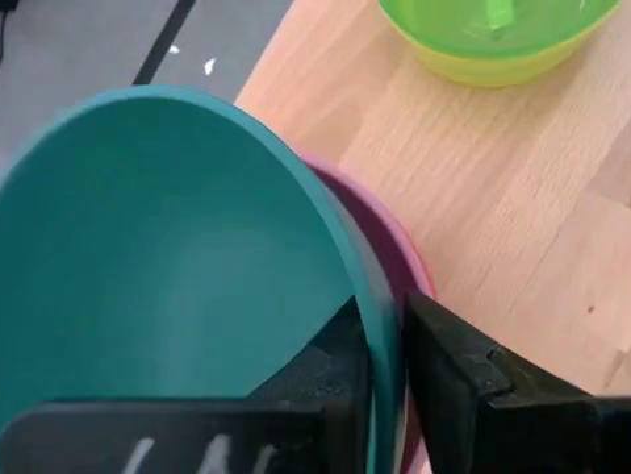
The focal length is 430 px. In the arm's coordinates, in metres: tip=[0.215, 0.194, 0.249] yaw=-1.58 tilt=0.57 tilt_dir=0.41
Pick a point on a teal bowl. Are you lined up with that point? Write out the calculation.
Teal bowl: pixel (153, 263)
Where the gripper would land: (428, 315)
Gap right in the image ≈ -0.087 m
Gap up in the image ≈ 0.018 m
Image right, in the arm's axes = (cos(yaw), sin(yaw)) = (cos(-1.58), sin(-1.58)) = (-0.009, -1.000)
Image up, in the arm's axes = (-sin(yaw), cos(yaw)) = (1.000, -0.009)
Move = gap right × image right + gap up × image up = -0.087 × (-0.009, -1.000) + 0.018 × (1.000, -0.009) = (0.019, 0.087) m
New position = tip + move = (0.215, 0.194) + (0.019, 0.087) = (0.234, 0.281) m
Distance to move = √(0.019² + 0.087²) = 0.089 m
Lined up (within 0.02 m)? 0.089 ≥ 0.02, so no
